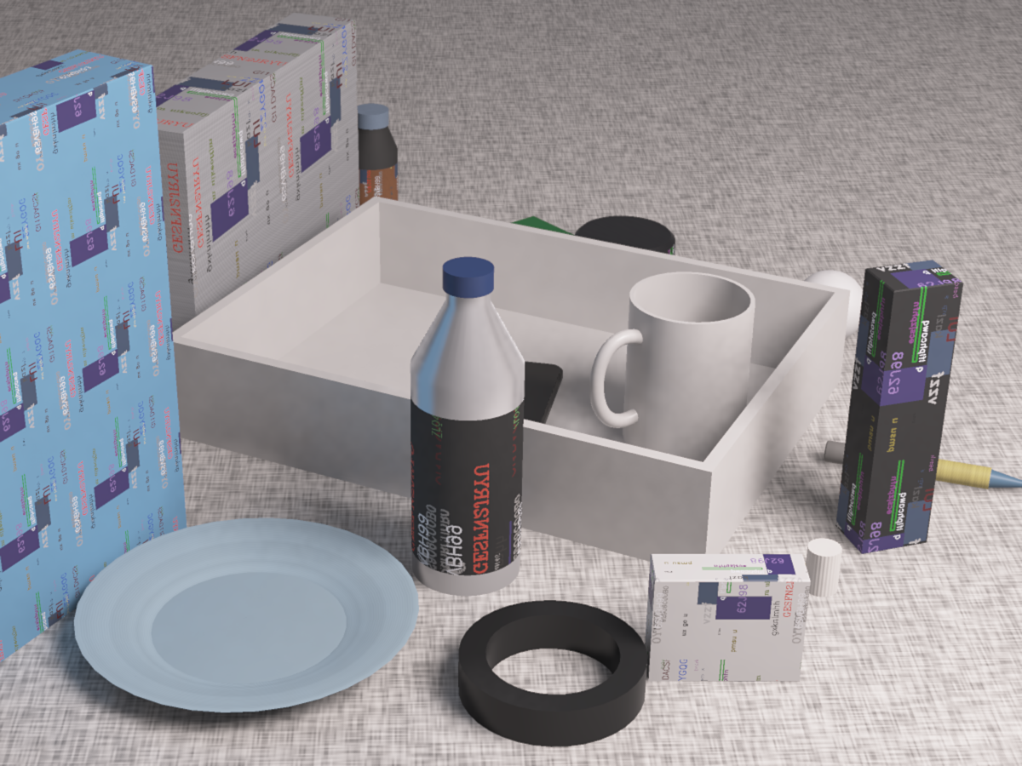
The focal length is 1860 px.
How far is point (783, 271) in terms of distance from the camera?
5.205 ft

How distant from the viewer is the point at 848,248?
1.633m

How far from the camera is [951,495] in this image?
125.7cm

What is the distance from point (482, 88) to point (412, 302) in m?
0.557

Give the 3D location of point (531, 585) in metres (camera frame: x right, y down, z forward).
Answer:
(0.012, 0.125, 1.151)

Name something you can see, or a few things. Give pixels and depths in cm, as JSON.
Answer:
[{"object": "cap", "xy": [823, 566], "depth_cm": 113.5}, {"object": "mug", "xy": [680, 362], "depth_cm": 124.6}]

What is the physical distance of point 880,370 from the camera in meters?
1.133

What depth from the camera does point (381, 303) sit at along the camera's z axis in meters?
1.507

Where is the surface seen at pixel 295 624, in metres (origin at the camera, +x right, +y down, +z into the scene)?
(-0.128, 0.143, 1.103)

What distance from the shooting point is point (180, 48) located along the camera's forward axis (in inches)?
83.15

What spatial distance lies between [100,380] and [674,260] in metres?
0.498

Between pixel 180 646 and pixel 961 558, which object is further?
pixel 961 558

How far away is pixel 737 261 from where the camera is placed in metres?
1.602

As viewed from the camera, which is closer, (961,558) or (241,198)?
(961,558)

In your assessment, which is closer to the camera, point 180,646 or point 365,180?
point 180,646

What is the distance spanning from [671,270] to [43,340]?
1.791 ft

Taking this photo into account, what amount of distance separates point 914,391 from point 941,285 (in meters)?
0.071

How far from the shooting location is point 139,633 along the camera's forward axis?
3.565 ft
